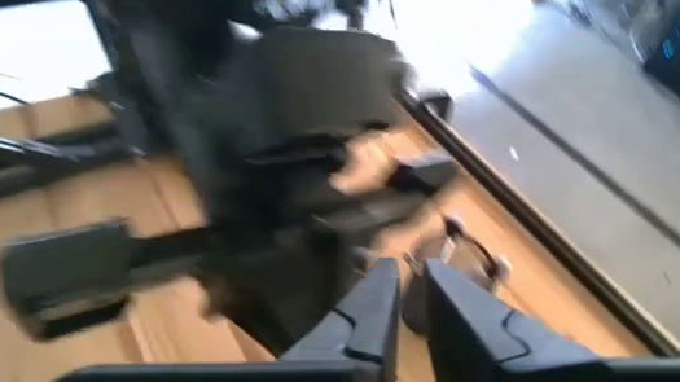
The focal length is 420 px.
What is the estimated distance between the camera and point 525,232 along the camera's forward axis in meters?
0.579

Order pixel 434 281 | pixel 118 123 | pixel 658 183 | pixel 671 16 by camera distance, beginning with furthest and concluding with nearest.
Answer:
pixel 671 16 > pixel 658 183 > pixel 118 123 > pixel 434 281

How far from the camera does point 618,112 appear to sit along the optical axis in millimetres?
2272

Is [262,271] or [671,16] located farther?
[671,16]

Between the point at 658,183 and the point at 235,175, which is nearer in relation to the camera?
the point at 235,175

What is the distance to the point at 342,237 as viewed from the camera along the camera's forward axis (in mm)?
168

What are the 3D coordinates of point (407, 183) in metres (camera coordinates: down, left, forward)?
(-0.004, -0.033, 0.201)

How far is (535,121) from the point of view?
2.176 metres

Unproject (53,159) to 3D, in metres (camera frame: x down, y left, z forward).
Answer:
(-0.038, 0.358, 0.560)

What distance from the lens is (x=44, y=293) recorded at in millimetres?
127

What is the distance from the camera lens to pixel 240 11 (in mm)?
165

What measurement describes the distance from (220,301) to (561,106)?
98.71 inches

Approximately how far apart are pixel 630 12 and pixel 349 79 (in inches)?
151.23

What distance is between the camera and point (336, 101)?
139 millimetres

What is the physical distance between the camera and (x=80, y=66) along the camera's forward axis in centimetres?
75.1

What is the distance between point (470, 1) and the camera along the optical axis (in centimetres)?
298.8

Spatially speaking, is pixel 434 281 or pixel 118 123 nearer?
pixel 434 281

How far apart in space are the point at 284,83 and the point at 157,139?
0.563m

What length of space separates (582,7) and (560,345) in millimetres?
3723

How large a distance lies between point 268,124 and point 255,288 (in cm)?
6.1

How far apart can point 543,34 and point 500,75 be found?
0.680 m

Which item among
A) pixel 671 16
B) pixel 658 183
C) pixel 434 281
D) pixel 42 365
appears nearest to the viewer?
pixel 434 281

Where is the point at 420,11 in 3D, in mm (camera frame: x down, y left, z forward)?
(-1210, -544, 2831)
